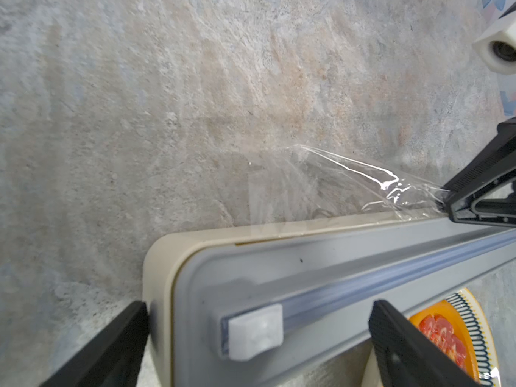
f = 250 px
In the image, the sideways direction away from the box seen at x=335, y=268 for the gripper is left.
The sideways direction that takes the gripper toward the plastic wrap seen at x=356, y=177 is right.
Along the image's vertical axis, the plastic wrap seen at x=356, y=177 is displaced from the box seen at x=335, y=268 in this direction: up.
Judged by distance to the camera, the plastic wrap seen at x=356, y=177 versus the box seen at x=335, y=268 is farther.
